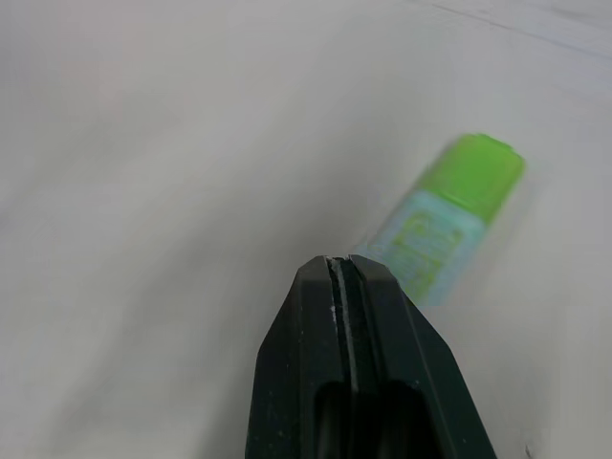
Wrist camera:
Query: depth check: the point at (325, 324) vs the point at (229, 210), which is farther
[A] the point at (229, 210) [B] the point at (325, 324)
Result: A
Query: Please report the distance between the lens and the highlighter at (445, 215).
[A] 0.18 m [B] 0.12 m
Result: B
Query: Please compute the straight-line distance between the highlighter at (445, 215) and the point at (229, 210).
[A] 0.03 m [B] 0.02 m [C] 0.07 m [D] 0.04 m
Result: C
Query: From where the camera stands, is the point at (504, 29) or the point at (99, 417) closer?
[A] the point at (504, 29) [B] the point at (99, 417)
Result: B
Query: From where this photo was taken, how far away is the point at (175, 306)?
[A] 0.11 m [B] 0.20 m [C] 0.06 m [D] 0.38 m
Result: A
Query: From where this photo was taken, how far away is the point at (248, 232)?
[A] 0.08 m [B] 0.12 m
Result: B
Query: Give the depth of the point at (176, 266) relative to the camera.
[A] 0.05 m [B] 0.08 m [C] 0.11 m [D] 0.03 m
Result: C
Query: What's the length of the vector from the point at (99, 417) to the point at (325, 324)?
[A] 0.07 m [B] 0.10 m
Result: A
